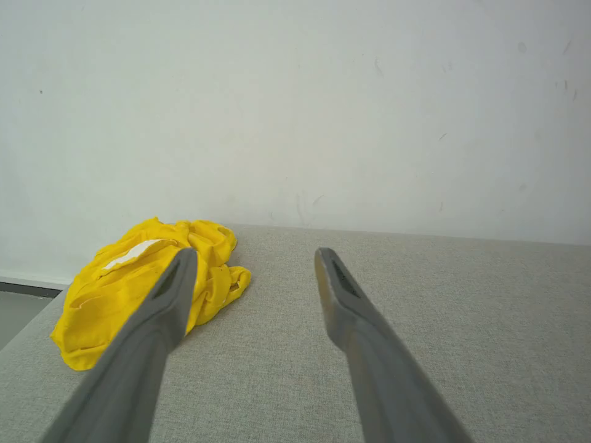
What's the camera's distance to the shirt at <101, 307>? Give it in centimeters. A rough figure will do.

25 cm

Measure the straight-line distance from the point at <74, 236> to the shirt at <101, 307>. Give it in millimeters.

627 mm

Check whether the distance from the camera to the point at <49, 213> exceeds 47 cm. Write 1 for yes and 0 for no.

1

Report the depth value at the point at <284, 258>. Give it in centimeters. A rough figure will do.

39 cm

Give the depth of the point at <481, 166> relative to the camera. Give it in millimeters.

535 mm

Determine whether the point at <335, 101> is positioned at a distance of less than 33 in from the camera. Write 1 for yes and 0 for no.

1

